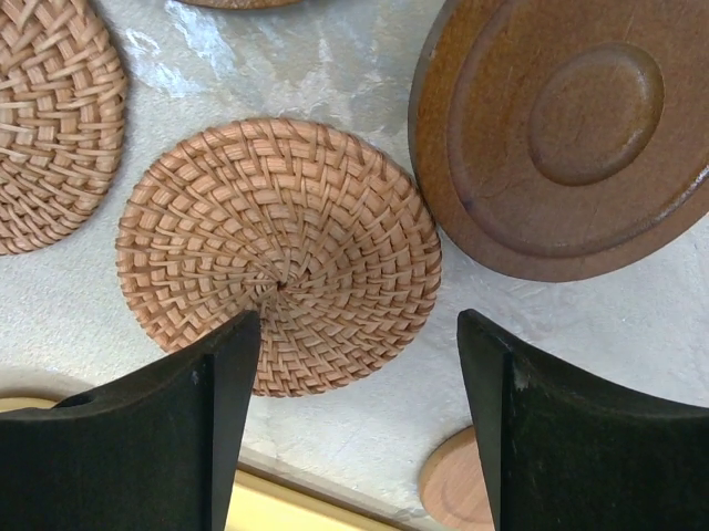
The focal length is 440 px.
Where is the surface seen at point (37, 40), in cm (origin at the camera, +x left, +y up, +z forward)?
(8.0, 5.7, 10.6)

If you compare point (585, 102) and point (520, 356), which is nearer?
point (520, 356)

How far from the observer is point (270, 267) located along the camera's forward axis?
5.69 inches

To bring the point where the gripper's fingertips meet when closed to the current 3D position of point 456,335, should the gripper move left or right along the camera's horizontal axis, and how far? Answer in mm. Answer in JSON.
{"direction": "right", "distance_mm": 37}

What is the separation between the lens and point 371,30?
0.380ft

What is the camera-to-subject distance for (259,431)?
19.3 cm

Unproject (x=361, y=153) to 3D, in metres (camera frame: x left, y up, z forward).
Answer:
(0.000, 0.035, 0.129)

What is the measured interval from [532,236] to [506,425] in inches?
2.68

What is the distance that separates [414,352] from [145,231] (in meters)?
0.108

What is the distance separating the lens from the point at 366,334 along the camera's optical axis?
16.2cm

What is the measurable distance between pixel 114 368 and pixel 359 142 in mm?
128

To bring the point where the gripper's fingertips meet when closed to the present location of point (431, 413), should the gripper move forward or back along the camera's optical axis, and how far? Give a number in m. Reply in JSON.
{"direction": "forward", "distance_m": 0.047}

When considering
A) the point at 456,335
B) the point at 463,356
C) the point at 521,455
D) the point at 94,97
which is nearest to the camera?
the point at 521,455

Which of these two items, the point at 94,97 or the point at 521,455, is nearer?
the point at 521,455

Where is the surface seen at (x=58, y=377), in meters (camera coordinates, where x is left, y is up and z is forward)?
(0.118, -0.041, 0.167)

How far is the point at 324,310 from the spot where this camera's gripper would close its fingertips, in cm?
1.4

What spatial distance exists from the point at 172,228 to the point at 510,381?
10.7 cm

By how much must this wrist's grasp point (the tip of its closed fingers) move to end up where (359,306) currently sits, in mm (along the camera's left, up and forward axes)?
(0, 3, 6)

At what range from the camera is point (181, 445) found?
84 mm

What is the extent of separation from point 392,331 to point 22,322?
132 millimetres

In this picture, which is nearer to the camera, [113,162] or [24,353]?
[113,162]

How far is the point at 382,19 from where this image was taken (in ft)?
0.376

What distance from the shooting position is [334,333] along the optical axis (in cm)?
16.1

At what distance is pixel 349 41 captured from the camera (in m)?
0.116

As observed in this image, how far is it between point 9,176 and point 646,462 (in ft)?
0.523

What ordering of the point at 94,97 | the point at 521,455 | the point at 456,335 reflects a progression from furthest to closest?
the point at 456,335 → the point at 94,97 → the point at 521,455

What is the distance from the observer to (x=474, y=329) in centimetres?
12.7
